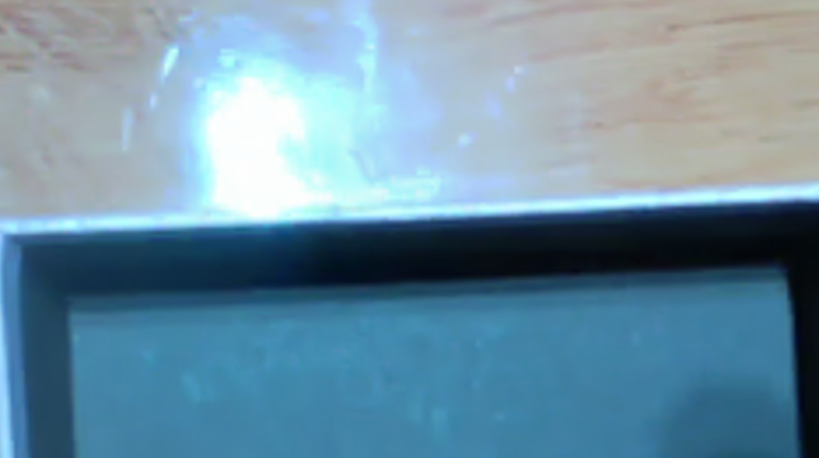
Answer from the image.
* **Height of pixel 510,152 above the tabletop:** 0.0cm
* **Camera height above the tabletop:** 30.9cm
